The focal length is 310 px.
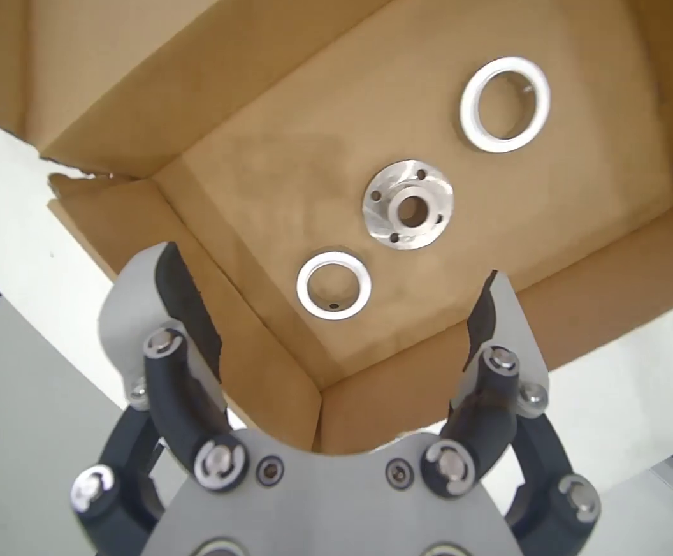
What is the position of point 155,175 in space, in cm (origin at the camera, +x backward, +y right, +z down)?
(-18.8, -11.7, -6.6)

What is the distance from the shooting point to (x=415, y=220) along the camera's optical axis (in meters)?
0.191

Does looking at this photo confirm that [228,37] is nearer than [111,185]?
Yes

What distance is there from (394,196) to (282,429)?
15.8cm

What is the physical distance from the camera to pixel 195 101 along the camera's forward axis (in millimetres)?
146

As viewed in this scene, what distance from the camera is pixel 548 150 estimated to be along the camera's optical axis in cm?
17.9

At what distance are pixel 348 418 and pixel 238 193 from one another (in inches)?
6.73

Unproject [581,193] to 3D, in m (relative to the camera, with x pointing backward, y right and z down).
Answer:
(-0.189, 0.159, -0.054)

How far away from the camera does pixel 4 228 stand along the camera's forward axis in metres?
0.206

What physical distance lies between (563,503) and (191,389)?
0.086 metres

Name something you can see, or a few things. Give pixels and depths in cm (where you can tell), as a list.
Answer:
- flange (408, 212): 19.2 cm
- small ring (333, 292)
- box floor (267, 173): 18.8 cm
- larger ring (506, 104)

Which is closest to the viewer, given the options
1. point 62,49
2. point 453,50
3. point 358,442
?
point 62,49

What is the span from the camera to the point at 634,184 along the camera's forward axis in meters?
0.185

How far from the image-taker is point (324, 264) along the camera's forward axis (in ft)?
0.677

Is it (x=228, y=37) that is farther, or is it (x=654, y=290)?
(x=654, y=290)

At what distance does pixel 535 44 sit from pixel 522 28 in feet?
0.039

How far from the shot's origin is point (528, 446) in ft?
0.255

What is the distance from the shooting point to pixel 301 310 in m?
0.225
